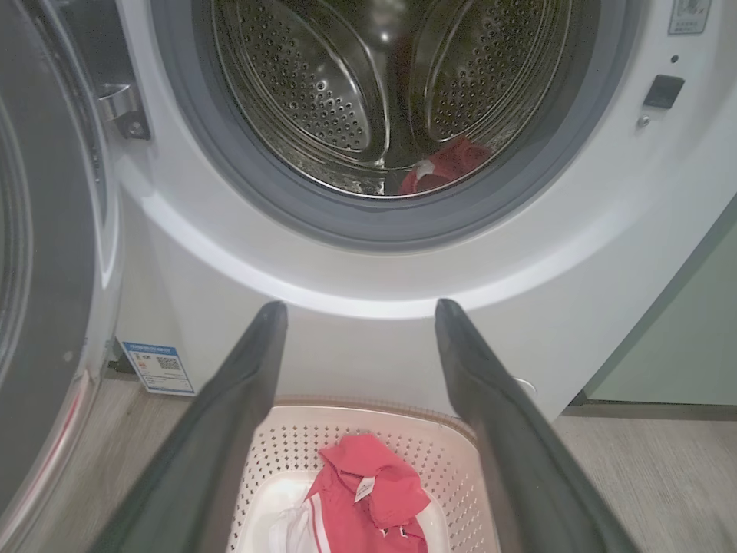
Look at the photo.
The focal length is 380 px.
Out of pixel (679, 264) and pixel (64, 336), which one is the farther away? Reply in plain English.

Probably pixel (679, 264).

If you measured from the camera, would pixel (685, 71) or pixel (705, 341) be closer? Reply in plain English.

Closer: pixel (685, 71)

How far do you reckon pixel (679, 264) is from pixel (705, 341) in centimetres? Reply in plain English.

Straight line: 17.9 cm.

